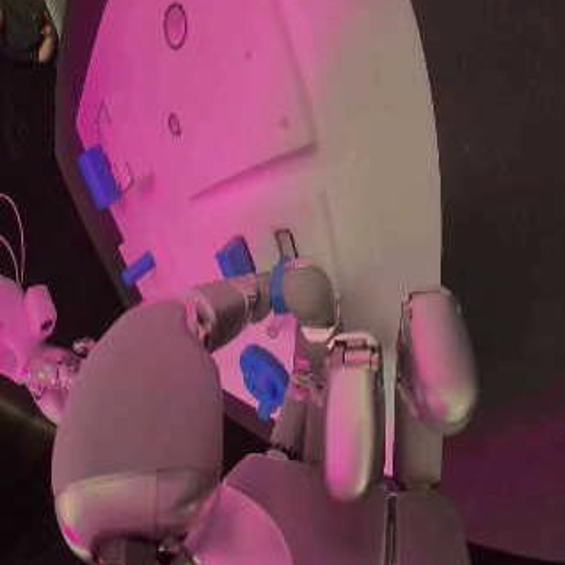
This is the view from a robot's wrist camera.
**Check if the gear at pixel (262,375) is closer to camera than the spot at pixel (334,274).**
No

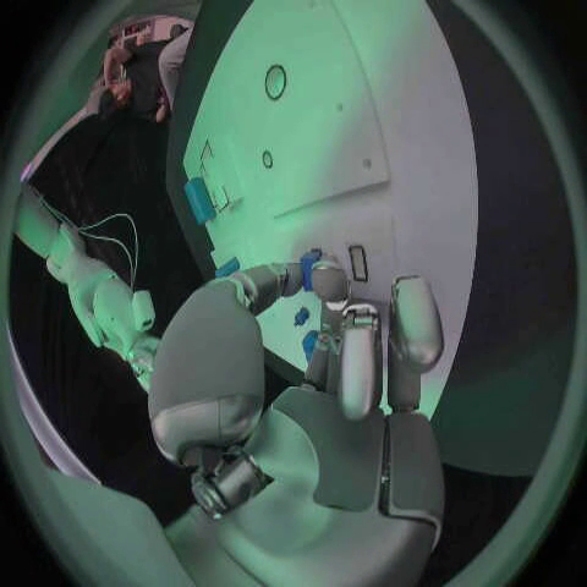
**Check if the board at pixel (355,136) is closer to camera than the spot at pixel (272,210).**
Yes

